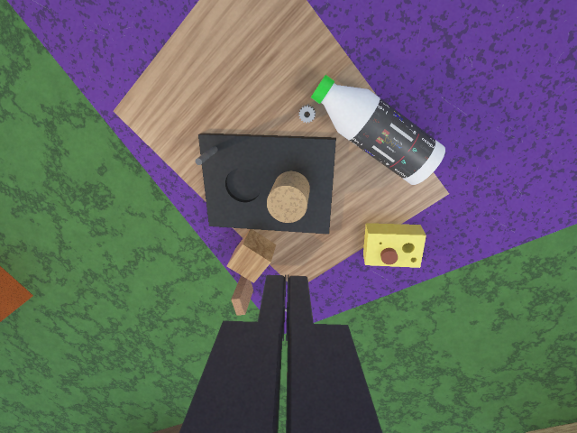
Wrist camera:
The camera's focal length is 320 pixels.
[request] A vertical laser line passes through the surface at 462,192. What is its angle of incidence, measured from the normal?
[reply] 0°
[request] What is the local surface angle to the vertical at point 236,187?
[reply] 90°
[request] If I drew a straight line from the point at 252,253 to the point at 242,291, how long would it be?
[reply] 81 mm
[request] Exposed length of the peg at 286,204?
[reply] 56 mm
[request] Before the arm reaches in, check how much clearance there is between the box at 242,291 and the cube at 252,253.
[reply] 30 mm
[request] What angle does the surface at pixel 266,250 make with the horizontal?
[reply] 90°
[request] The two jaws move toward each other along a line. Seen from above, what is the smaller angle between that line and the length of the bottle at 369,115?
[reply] 32°
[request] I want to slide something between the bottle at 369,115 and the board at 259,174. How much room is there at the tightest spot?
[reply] 15 mm
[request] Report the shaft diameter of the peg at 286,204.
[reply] 51 mm
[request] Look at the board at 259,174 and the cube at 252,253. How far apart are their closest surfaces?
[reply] 5 mm
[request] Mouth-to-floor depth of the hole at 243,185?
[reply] 8 mm
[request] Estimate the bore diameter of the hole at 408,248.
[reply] 17 mm
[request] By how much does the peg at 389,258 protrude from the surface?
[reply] 9 mm
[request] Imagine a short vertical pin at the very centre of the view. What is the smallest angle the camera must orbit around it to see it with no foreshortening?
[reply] 63°
